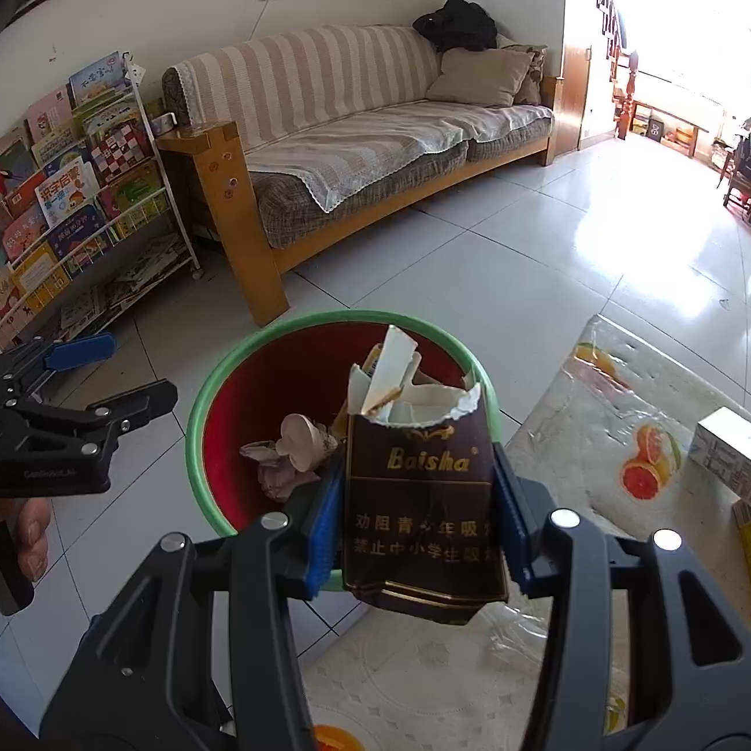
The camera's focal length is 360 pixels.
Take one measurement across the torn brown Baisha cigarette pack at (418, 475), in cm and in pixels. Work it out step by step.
Actual size ≈ 4.3 cm
Opposite edges: (346, 475), (493, 475)
Size in pixels = 493 - 346 = 147 px
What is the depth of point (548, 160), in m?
1.816
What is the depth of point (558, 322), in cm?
98.2
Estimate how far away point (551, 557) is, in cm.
6.6
